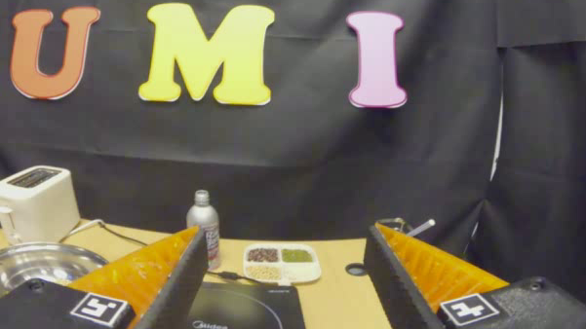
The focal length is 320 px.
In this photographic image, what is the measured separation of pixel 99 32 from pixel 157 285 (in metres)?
0.865

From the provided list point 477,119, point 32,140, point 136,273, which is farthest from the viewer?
point 477,119

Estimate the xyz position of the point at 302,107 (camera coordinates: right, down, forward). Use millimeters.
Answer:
(26, -170, 817)

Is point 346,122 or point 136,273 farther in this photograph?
point 346,122

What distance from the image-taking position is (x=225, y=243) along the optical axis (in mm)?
735

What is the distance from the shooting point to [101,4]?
0.642m

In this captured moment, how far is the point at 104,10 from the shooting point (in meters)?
0.651

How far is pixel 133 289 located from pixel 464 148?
3.207 ft

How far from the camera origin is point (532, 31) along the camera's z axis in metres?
0.644

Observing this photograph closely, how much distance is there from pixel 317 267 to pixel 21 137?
0.872 meters

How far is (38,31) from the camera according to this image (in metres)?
0.596

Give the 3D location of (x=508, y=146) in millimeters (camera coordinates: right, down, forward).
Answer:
(676, -31, 818)

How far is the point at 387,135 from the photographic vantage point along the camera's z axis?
0.851 m

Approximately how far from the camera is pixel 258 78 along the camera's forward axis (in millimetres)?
795

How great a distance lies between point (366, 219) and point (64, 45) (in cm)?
105.0

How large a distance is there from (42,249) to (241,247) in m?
0.450

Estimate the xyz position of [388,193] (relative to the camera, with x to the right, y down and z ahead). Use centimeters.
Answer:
(27.9, 10.3, 89.4)

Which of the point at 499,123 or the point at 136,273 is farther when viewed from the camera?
the point at 499,123

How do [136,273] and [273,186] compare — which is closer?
[136,273]

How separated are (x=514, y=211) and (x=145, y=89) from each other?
1.153 metres

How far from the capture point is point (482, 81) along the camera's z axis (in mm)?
828

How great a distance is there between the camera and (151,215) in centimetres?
83.7

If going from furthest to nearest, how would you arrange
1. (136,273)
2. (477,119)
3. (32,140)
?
(477,119) → (32,140) → (136,273)
